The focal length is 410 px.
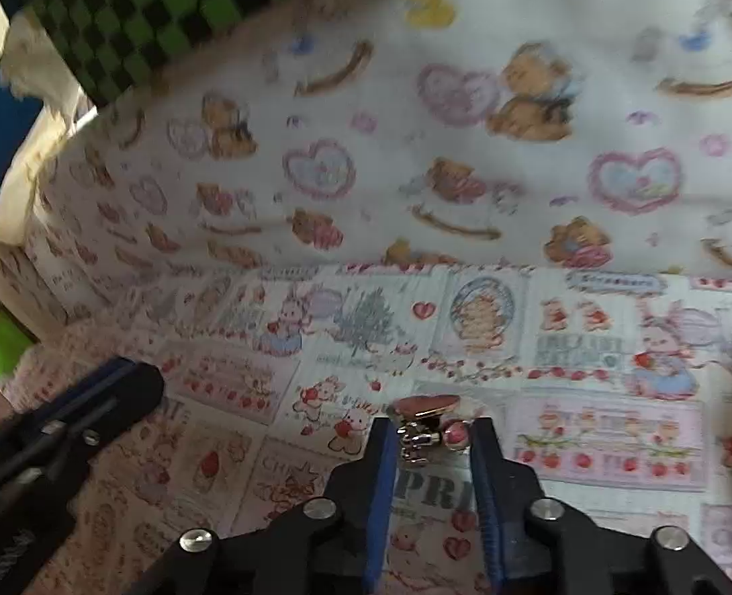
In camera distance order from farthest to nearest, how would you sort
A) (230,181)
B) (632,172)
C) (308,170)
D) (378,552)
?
(230,181) → (308,170) → (632,172) → (378,552)

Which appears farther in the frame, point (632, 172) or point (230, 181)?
point (230, 181)

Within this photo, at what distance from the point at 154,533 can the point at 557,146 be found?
0.24m

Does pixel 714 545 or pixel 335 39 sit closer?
pixel 714 545

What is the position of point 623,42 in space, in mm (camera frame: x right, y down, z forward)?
(73, -80, 88)

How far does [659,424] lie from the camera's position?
0.366 feet

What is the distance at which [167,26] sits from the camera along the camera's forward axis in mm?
112

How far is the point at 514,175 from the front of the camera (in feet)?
0.47

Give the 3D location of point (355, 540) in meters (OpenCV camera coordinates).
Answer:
(-0.004, 0.046, 0.070)

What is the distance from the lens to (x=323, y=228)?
0.21 metres

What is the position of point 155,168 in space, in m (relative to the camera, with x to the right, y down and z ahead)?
(-0.125, -0.075, 0.210)

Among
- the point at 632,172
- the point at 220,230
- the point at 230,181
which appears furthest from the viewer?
the point at 220,230

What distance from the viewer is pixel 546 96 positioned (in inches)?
4.52

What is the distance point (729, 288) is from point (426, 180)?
0.14m

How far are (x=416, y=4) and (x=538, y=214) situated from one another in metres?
0.10

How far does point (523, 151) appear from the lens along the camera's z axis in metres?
0.14

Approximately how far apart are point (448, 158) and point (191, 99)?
12.1 centimetres

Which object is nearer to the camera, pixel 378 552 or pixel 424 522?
pixel 378 552

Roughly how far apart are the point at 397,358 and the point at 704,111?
0.15 metres

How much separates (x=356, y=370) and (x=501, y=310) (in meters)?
0.07

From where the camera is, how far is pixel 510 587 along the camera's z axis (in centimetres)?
5.8

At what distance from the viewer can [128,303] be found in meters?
0.32

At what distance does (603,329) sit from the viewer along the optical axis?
14.3cm
